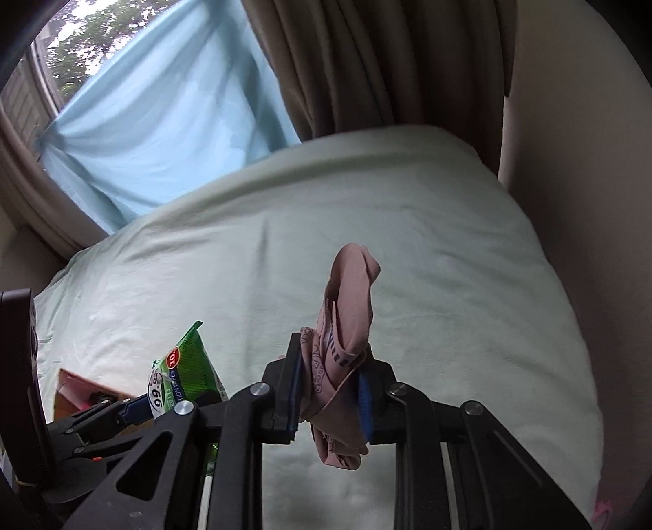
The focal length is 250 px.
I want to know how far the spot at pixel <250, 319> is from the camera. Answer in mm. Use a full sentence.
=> From the lens, the spot at pixel <250, 319> is about 300 millimetres away.
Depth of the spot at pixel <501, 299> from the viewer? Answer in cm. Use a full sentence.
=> The spot at pixel <501, 299> lies at roughly 22.0 centimetres from the camera.
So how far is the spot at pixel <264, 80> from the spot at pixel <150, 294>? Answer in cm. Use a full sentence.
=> From the spot at pixel <264, 80> to the spot at pixel <150, 294> it is 62.9 centimetres.
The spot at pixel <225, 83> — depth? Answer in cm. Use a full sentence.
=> From where the picture was taken, the spot at pixel <225, 83> is about 51.9 centimetres away.
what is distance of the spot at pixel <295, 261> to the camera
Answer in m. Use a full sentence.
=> The distance from the camera to the spot at pixel <295, 261> is 0.333 metres.
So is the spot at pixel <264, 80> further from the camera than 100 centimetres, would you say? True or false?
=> false
